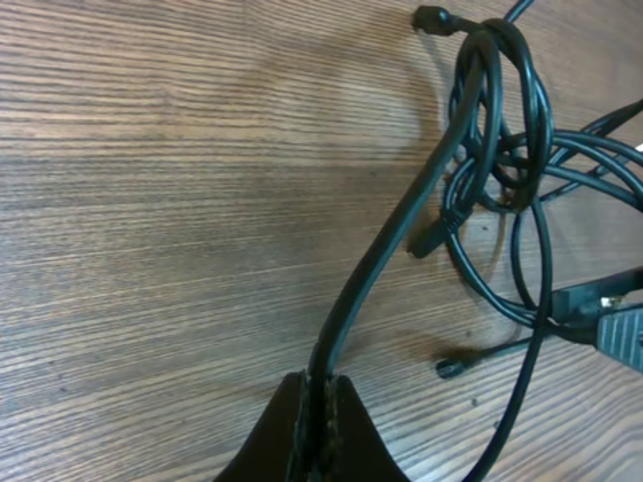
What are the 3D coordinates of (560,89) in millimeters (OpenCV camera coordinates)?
(177, -112, 319)

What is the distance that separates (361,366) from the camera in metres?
0.218

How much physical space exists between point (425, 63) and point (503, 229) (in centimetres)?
11.7

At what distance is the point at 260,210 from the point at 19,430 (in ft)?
0.375

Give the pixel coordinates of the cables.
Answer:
[406,220]

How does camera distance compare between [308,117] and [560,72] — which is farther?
[560,72]

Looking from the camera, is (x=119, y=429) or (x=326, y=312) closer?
(x=119, y=429)

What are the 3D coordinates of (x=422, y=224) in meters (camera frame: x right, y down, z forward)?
(0.055, -0.009, 0.239)

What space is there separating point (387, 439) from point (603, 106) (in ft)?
1.046

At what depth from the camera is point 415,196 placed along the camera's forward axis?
0.429 ft

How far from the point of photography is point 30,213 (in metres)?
0.141

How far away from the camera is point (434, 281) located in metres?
0.247

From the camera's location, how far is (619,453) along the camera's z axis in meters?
0.382

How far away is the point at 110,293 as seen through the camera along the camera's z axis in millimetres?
155

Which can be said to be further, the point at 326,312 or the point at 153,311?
the point at 326,312

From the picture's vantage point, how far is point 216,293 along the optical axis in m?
0.177

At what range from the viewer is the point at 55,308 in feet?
0.477

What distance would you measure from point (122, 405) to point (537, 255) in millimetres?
274
